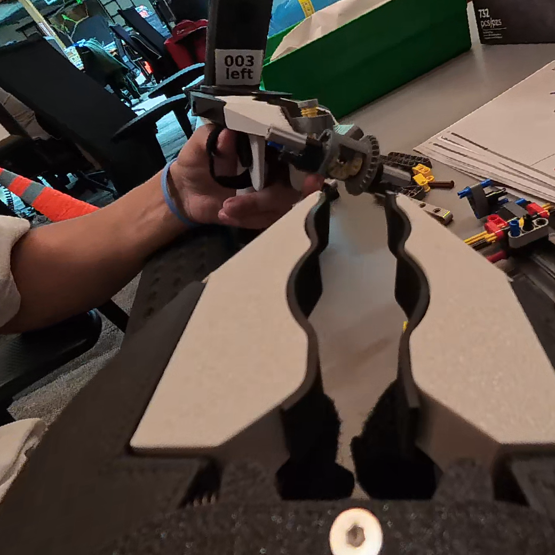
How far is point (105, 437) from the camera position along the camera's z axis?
0.073 meters

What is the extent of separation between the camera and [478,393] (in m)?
0.067

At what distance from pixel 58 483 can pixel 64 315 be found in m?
0.491

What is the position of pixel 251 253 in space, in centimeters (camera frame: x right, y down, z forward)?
(-0.5, -0.6, 10.7)

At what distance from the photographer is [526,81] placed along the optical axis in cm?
37.7

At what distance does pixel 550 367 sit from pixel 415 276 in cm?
3.4

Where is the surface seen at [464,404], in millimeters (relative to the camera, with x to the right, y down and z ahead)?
(30, 20, 66)

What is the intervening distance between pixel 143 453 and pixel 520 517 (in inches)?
2.05

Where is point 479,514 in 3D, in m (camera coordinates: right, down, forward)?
(0.025, 0.028, 0.050)

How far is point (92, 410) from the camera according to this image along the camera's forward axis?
3.05 inches

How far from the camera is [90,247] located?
472 millimetres

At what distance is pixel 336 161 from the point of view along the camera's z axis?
0.617ft

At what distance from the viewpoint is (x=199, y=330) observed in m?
0.088

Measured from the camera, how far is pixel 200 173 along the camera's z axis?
1.214 feet

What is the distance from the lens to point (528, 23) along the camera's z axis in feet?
1.389
